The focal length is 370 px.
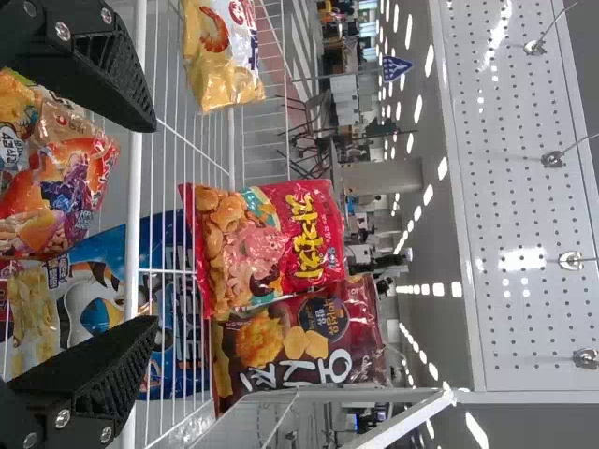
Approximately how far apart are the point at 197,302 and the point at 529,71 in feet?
1.938

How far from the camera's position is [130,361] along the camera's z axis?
119 mm

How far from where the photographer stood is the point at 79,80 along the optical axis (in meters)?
0.123

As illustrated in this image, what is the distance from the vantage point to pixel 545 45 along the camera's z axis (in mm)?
557

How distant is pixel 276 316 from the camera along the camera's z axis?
1.603 ft

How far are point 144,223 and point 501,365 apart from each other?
0.532 meters

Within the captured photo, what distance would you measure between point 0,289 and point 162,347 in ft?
0.775

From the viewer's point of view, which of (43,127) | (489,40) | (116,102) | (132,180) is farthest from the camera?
(489,40)

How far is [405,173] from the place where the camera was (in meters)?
6.296

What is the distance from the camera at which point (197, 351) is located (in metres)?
0.497

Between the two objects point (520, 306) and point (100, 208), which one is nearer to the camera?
point (520, 306)

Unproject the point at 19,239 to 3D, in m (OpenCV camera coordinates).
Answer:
(-0.365, 0.023, 0.469)

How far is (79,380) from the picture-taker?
3.87 inches

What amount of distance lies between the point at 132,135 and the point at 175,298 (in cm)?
22.3

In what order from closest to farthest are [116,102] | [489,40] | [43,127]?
[116,102], [43,127], [489,40]

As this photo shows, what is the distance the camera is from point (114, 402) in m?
0.110

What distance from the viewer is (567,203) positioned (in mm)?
515

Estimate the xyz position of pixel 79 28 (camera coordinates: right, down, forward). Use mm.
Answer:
(-69, -60, 112)

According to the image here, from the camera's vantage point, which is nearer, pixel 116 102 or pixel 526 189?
pixel 116 102

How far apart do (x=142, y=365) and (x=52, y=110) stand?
482 millimetres

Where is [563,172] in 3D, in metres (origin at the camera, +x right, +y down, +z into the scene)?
(0.372, -0.071, 0.522)

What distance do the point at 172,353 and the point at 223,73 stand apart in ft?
1.236

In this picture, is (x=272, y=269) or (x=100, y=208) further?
(x=100, y=208)
